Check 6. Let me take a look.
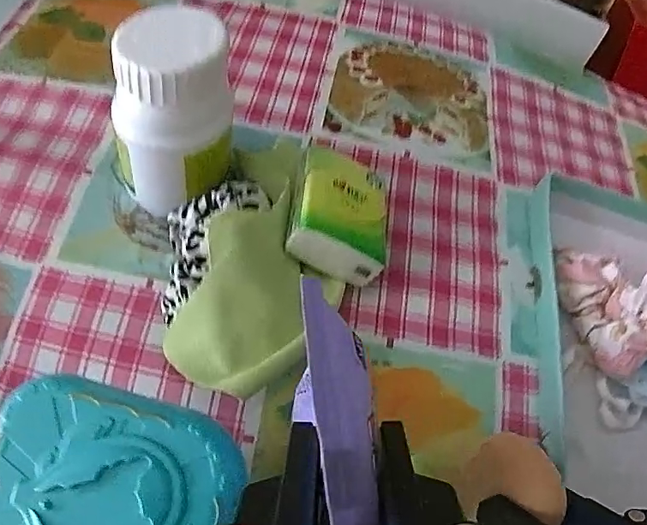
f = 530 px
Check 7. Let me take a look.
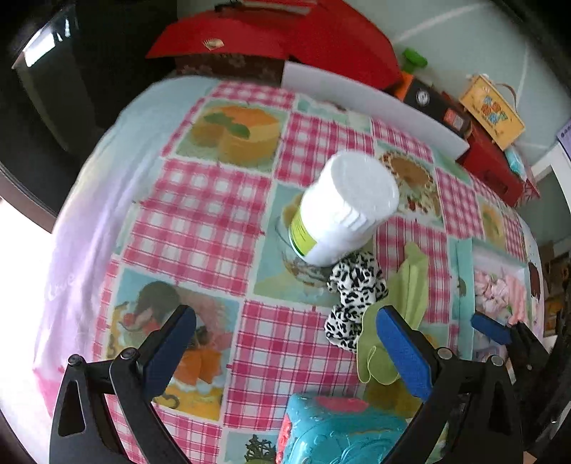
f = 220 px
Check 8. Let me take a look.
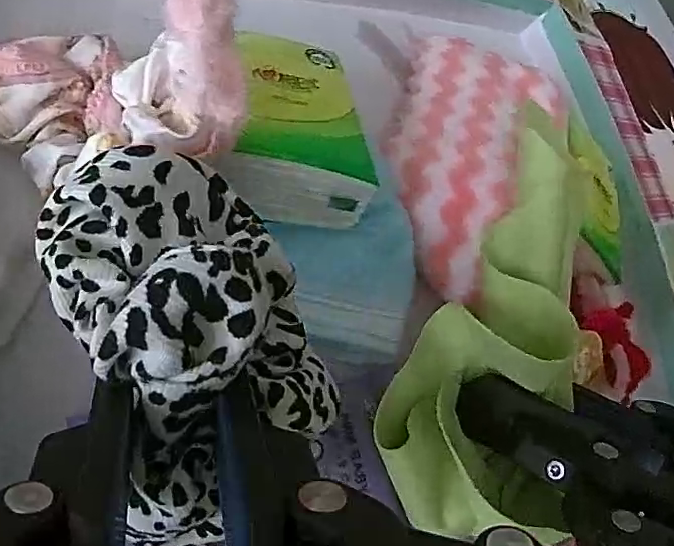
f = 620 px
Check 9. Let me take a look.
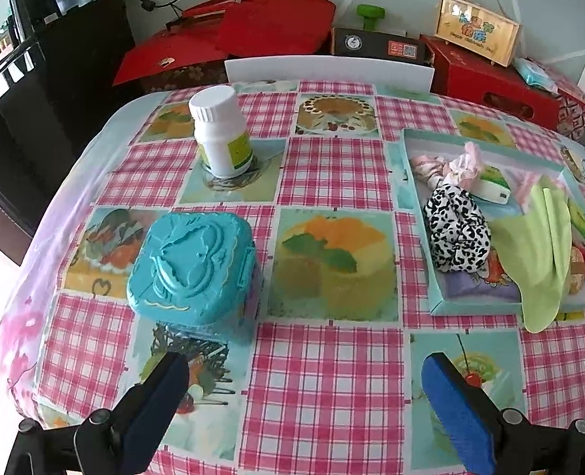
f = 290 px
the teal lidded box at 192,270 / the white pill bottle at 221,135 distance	17 cm
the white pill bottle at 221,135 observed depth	29 cm
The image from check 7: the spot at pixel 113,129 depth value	21 cm
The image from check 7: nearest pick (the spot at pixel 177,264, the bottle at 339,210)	The bottle at 339,210
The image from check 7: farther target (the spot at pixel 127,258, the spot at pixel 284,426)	The spot at pixel 127,258
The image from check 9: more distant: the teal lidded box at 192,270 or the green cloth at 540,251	The green cloth
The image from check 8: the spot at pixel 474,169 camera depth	20 cm
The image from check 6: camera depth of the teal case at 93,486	13 cm
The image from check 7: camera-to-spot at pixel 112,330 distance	14 cm
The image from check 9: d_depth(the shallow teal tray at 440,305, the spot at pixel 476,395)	14 cm
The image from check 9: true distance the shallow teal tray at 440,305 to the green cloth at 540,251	14 cm
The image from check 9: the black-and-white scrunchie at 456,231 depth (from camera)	23 cm
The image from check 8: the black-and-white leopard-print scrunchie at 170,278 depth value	10 cm
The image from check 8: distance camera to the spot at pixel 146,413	10 cm
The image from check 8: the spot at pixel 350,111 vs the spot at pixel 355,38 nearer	The spot at pixel 350,111
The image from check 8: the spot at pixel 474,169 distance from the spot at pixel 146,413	14 cm
